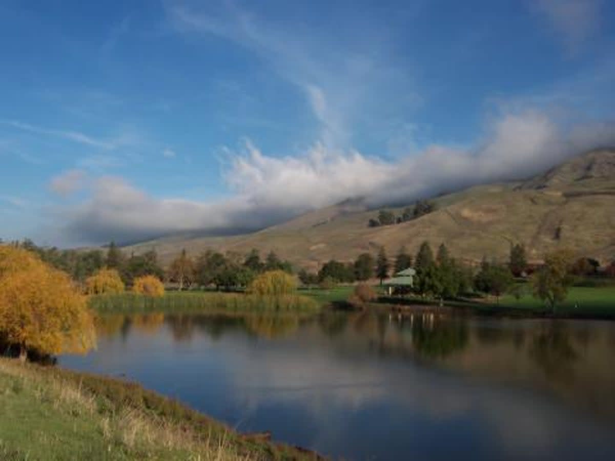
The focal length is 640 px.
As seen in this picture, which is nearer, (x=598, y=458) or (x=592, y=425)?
(x=598, y=458)

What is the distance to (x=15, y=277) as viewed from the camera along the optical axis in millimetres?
36125

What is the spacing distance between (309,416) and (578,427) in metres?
12.0

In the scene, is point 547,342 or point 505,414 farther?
point 547,342

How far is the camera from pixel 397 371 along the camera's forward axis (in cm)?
4250

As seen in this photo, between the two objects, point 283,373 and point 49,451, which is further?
point 283,373

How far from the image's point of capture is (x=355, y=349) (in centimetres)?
5303

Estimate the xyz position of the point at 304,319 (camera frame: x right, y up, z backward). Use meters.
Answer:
(-0.35, -11.12, -79.31)

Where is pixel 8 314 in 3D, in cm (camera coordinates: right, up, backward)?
(-1586, -445, -3391)

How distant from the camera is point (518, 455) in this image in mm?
24266

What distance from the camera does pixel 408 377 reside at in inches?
1567

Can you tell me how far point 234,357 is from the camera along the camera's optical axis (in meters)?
47.2

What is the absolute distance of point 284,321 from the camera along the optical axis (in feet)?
250

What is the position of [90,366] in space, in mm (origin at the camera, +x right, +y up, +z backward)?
(-14201, -8903, -41750)

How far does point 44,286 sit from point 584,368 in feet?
116

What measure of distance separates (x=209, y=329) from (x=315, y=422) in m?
39.5

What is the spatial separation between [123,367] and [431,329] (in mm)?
37975

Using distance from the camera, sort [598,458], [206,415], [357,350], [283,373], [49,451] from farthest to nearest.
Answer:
[357,350], [283,373], [206,415], [598,458], [49,451]

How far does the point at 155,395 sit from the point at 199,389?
611 centimetres

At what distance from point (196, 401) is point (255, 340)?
25.1m

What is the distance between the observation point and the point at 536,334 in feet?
209

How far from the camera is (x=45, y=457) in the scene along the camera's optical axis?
10.9m

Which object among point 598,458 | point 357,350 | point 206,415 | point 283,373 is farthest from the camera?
point 357,350
